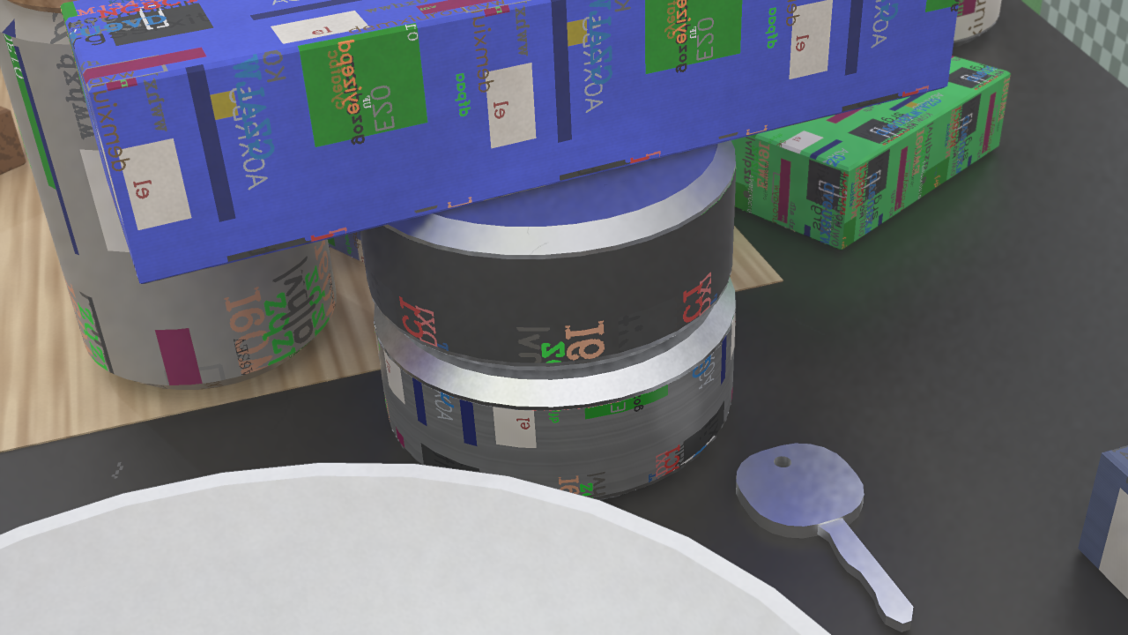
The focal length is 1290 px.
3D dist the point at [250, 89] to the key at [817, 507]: 14.7cm
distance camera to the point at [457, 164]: 25.5cm
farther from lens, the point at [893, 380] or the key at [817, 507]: the point at [893, 380]
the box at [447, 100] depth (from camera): 24.7cm
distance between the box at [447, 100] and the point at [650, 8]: 4.5cm
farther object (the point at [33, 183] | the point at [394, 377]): the point at [33, 183]
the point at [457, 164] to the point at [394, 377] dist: 5.8cm
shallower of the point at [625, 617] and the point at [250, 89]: the point at [625, 617]
